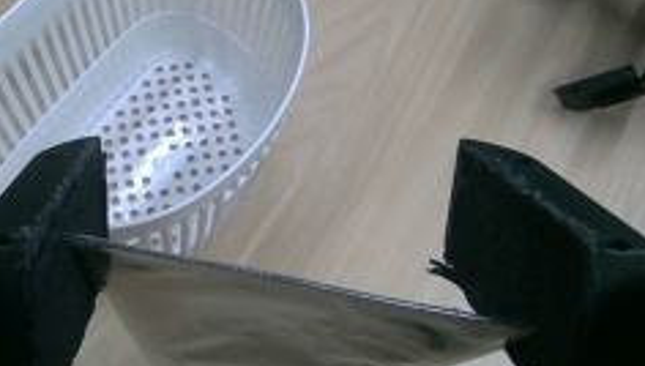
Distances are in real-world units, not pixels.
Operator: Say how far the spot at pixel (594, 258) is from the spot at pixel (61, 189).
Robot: 2.7 in
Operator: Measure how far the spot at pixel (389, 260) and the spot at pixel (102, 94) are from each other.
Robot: 6.9 in
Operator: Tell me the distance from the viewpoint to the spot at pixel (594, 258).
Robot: 2.9 in
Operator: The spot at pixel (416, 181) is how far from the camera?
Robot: 13.2 in
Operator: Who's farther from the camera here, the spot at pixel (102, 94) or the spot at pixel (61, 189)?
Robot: the spot at pixel (102, 94)
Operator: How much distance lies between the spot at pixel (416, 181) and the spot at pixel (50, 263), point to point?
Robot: 10.9 in
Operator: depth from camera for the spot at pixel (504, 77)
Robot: 14.8 in
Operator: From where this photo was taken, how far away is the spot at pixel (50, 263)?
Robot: 2.8 in
